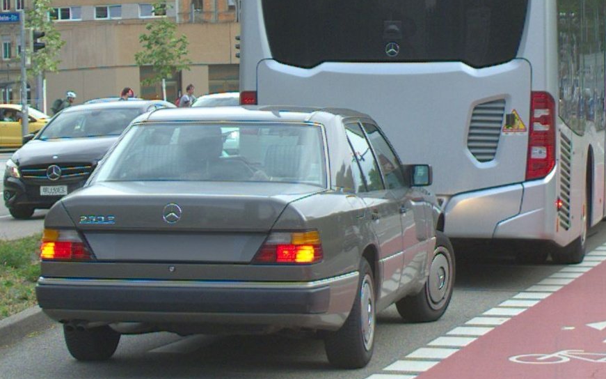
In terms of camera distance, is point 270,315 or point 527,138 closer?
point 270,315

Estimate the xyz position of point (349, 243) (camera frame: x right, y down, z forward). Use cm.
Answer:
(24, 28, 1241)

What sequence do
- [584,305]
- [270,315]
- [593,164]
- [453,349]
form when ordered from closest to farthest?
[270,315] → [453,349] → [584,305] → [593,164]

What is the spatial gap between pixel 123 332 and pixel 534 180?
231 inches

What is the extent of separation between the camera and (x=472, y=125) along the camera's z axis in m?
18.4

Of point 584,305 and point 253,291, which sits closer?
point 253,291

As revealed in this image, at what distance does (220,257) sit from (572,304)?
5.82m

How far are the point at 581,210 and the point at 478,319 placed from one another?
260cm

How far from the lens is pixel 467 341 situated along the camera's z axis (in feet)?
48.7

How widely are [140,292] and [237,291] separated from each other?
504 millimetres

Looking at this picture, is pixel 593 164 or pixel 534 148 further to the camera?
pixel 593 164

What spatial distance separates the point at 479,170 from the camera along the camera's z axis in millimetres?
18442

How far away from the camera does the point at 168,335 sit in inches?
521

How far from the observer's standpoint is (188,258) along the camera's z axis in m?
12.3

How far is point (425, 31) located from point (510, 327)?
343 centimetres

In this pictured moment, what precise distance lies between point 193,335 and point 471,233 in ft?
20.9

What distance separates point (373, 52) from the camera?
18592 mm

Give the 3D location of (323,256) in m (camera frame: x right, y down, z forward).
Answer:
(0.10, 0.34, 12.16)

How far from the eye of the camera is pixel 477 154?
18443mm

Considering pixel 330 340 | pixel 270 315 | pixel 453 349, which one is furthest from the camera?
pixel 453 349

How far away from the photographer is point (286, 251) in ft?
40.1

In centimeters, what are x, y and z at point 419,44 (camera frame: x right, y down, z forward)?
(91, -112, 1859)

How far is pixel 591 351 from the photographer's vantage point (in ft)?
47.2
